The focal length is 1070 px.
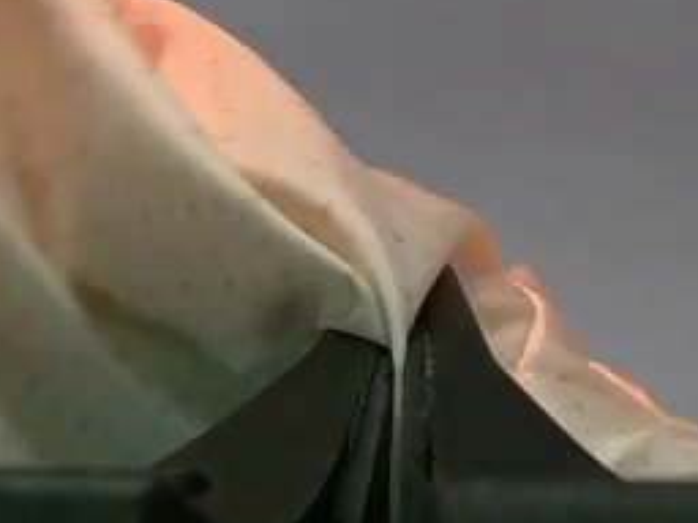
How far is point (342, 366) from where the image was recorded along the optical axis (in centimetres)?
10.6

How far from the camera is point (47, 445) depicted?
0.147 m

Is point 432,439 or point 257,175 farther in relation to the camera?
point 257,175

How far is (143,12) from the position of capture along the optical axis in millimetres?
153

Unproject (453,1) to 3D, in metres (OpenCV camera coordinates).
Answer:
(0.078, -0.193, 0.777)

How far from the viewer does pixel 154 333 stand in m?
0.140

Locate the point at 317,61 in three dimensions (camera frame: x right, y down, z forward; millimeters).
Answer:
(-25, -168, 889)

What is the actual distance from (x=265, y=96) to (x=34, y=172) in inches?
1.28

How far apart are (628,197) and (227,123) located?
677 mm

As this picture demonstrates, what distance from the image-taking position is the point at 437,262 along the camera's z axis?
0.132 meters

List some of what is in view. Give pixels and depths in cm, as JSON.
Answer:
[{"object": "fabric", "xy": [107, 211], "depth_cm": 13.9}]

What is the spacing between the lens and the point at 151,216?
0.135 m

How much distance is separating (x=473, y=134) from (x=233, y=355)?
2.348 feet

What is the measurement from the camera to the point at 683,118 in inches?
28.21

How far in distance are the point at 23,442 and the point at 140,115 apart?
0.154 ft

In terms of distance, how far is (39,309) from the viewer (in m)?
0.143

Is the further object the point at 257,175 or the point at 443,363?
the point at 257,175
